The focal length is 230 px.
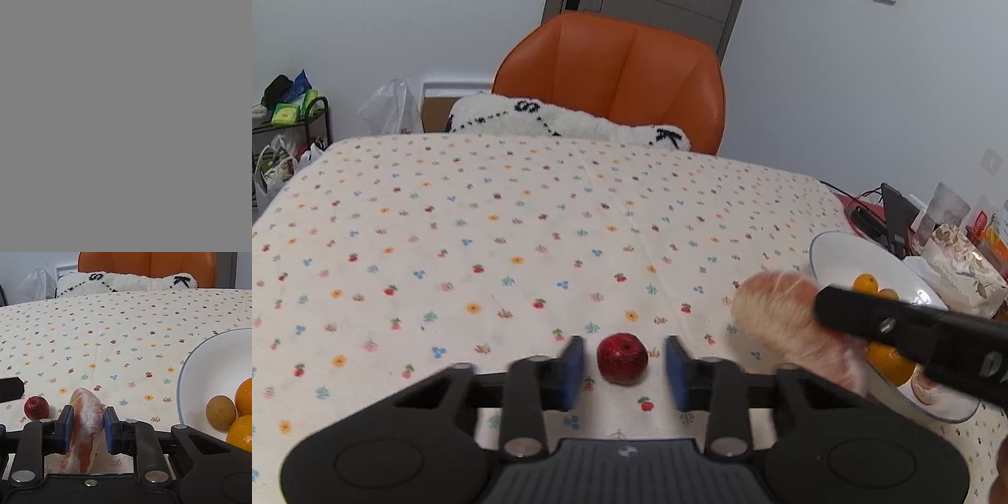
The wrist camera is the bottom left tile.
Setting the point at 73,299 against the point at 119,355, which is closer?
the point at 119,355

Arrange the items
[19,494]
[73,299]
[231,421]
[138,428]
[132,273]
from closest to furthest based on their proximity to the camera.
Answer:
[19,494] → [138,428] → [231,421] → [73,299] → [132,273]

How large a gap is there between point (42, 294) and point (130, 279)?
3.234 ft

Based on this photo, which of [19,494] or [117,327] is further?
[117,327]

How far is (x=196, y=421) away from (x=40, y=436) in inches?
4.77

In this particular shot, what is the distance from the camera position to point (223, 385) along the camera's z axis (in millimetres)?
207

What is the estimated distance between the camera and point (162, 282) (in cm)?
60.6

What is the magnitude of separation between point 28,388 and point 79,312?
186mm

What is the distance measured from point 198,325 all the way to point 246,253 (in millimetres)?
1409

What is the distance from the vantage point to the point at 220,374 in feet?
0.690

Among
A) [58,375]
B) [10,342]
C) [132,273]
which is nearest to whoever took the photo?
[58,375]

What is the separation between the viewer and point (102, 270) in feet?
2.331

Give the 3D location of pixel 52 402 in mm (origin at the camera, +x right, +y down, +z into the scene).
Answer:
(-73, 25, 221)

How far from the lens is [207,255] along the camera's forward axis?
1.728 feet

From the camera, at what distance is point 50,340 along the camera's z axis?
310 millimetres

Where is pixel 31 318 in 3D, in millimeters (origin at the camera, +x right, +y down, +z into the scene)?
(-170, -107, 375)

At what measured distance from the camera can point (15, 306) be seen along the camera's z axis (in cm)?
42.8

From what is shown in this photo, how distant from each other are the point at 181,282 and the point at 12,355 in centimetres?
47.7

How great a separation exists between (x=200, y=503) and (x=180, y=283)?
0.607m

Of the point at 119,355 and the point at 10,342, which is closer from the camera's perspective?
the point at 119,355

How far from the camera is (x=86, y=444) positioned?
0.117 meters

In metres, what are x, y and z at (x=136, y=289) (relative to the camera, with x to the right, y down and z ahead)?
(0.035, -0.259, 0.635)

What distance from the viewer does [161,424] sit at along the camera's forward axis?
0.638 feet
